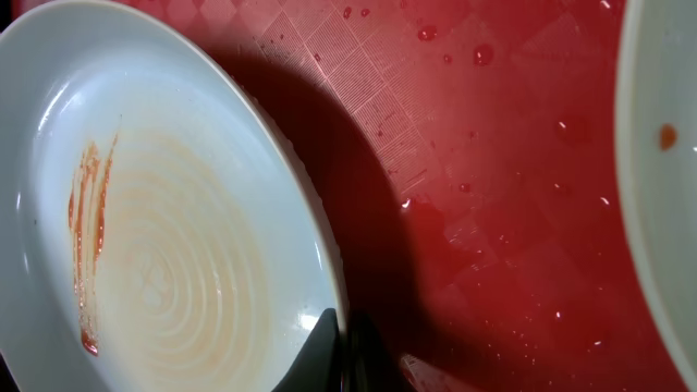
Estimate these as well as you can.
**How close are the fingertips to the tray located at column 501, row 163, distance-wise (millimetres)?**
57 mm

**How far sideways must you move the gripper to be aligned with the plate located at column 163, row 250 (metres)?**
Left by 0.065 m

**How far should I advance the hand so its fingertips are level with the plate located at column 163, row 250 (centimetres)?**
3.5 cm

